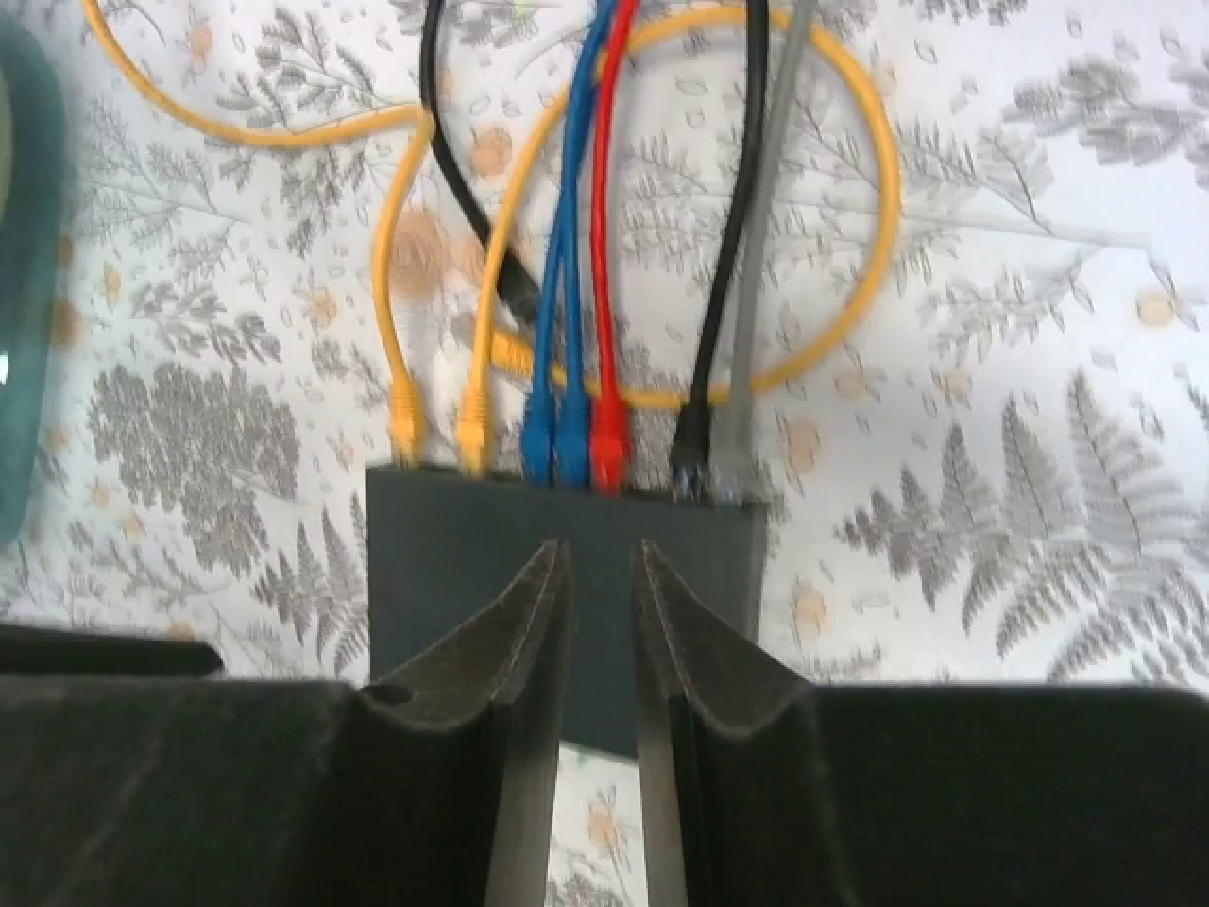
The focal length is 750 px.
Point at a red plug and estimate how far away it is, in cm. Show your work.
Pixel: (611, 426)
Opposite edges: (609, 399), (609, 492)
Size in pixels = 492 - 399 = 93 px
Actual size: about 3.4 cm
Distance from the camera = focal length * actual size / size in pixels = 750 * 3.4 / 93 = 27.4 cm
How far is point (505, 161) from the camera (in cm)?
29.0
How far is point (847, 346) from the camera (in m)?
0.249
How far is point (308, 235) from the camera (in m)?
0.332
